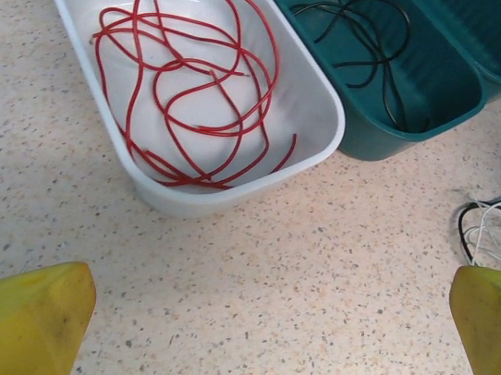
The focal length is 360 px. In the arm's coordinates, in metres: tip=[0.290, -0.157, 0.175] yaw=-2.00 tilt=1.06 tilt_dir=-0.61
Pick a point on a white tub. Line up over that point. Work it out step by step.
White tub: at (202, 199)
Where the gripper would land: (190, 338)
Error right in the image ≈ -0.009 m (measured in the arm's xy plane; from this camera angle, the point appears right of the landing spot)
Error up in the image ≈ 0.064 m
Image right, in the arm's axes = (cos(yaw), sin(yaw)) = (cos(-2.00), sin(-2.00)) = (-0.416, -0.909)
Image up, in the arm's axes = (-sin(yaw), cos(yaw)) = (0.909, -0.416)
Move = error right × image right + error up × image up = -0.009 × (-0.416, -0.909) + 0.064 × (0.909, -0.416) = (0.062, -0.018) m
New position = tip + move = (0.290, -0.157) + (0.062, -0.018) = (0.352, -0.175) m
Length of the move = √(0.062² + (-0.018)²) = 0.065 m
Lined up before the move (within 0.02 m)? 0.065 ≥ 0.02, so no
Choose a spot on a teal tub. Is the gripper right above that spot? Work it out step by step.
Teal tub: at (377, 139)
Where the gripper would land: (190, 338)
Error right in the image ≈ 0.123 m
Error up in the image ≈ 0.141 m
Image right, in the arm's axes = (cos(yaw), sin(yaw)) = (cos(-2.00), sin(-2.00)) = (-0.416, -0.909)
Image up, in the arm's axes = (-sin(yaw), cos(yaw)) = (0.909, -0.416)
Move = error right × image right + error up × image up = 0.123 × (-0.416, -0.909) + 0.141 × (0.909, -0.416) = (0.077, -0.170) m
New position = tip + move = (0.290, -0.157) + (0.077, -0.170) = (0.367, -0.327) m
Length of the move = √(0.077² + (-0.170)²) = 0.187 m
Lined up (within 0.02 m)? 0.187 ≥ 0.02, so no
